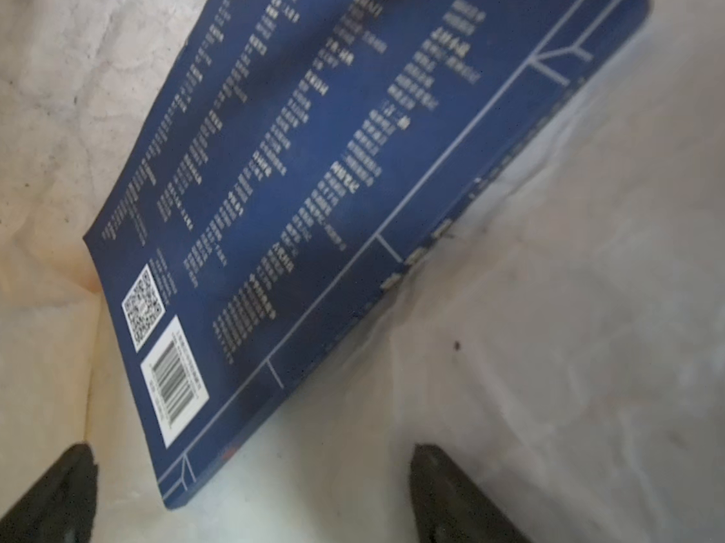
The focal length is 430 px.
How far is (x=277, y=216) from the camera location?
0.123 meters

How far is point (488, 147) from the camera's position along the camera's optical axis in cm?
9.5

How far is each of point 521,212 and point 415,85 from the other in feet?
0.114

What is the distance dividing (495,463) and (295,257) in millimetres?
62

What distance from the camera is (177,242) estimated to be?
14.5 centimetres

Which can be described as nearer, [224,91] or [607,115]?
[607,115]

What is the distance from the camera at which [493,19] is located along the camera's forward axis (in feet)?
0.307

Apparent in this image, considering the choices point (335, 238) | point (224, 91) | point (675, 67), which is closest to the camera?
point (675, 67)

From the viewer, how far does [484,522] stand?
0.271 feet

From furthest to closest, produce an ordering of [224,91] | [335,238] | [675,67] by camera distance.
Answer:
1. [224,91]
2. [335,238]
3. [675,67]

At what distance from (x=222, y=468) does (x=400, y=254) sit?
9.1 centimetres

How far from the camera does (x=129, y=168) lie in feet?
0.522

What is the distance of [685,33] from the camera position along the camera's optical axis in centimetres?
8.8

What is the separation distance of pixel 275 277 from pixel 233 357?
28 mm

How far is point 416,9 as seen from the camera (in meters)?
0.102

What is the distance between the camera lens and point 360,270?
0.362ft

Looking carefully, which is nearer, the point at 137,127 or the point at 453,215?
the point at 453,215

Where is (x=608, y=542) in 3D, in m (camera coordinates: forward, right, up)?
(0.090, 0.039, -0.042)

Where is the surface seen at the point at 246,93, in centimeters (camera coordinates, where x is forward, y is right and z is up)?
(12.9, -3.7, 5.3)

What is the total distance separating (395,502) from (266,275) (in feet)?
0.200

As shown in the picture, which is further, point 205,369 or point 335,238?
point 205,369

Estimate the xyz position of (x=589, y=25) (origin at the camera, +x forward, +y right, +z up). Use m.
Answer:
(0.086, 0.039, 0.041)

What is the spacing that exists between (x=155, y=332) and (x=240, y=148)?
0.235 feet
